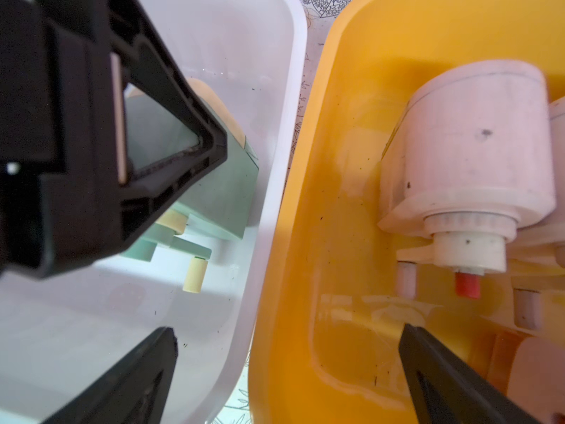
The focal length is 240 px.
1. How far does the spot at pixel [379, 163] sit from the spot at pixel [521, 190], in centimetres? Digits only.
10.1
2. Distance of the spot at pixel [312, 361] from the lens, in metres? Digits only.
0.153
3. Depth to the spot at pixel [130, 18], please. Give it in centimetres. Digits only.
6.4
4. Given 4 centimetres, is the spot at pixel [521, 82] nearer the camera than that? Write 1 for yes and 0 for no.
0
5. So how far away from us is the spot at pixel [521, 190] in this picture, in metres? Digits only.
0.085
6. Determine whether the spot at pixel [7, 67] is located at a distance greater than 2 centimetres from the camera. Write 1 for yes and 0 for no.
1
